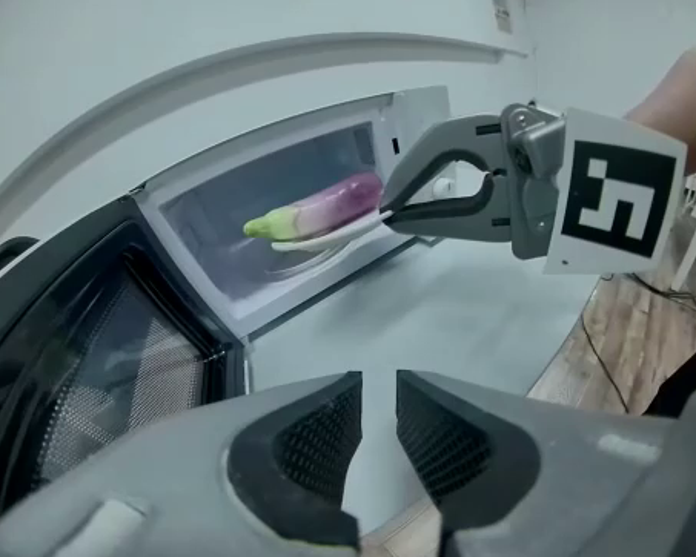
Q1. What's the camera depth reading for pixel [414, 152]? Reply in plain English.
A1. Roughly 14.7 cm from the viewpoint.

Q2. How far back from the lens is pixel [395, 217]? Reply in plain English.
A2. Pixel [395, 217] sits about 18.2 cm away.

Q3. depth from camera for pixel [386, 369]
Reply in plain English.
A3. Approximately 25.7 cm.

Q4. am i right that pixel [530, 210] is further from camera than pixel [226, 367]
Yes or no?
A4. No.

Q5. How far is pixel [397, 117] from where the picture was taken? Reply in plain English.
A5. Its depth is about 27.8 cm.

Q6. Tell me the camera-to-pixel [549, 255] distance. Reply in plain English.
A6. Looks like 10.3 cm.

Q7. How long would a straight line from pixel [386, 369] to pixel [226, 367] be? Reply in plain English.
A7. 18.6 cm or so.

